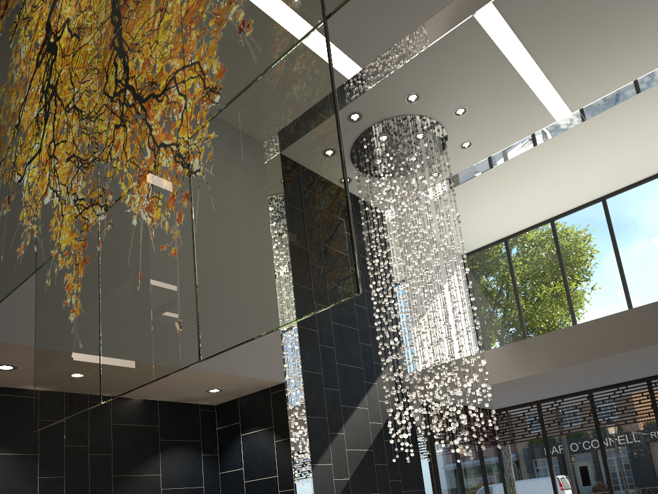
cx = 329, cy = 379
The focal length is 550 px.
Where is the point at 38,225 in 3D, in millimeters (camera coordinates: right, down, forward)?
(-1020, -543, 1944)

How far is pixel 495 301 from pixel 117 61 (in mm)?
9518

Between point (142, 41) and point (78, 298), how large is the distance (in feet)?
2.46

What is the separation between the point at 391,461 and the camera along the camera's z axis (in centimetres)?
752

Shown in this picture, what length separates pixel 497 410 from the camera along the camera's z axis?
10.1 m

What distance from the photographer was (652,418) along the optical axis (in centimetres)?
847

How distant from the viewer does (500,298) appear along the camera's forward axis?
10332 millimetres

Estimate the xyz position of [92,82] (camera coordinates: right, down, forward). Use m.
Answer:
(-0.75, -0.95, 1.76)

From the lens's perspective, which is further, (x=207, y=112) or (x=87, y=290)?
(x=87, y=290)

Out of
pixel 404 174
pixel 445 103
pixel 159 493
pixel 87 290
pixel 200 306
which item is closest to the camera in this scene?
pixel 200 306

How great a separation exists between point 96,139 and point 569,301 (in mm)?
9153

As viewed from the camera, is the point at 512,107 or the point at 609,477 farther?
the point at 609,477

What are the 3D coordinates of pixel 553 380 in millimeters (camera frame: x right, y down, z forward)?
(3225, 3, 7957)

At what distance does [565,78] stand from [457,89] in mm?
1273

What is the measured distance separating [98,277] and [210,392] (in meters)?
4.88

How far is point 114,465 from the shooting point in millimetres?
5931

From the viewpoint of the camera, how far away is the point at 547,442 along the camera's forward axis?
9.48 metres

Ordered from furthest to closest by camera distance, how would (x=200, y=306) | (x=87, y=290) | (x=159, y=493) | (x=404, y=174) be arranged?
(x=404, y=174), (x=159, y=493), (x=87, y=290), (x=200, y=306)

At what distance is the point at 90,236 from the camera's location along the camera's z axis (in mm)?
1653

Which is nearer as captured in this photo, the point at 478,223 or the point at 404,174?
the point at 404,174

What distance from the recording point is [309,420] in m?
6.48

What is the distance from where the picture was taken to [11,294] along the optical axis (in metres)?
4.28

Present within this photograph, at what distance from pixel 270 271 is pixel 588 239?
31.8 ft
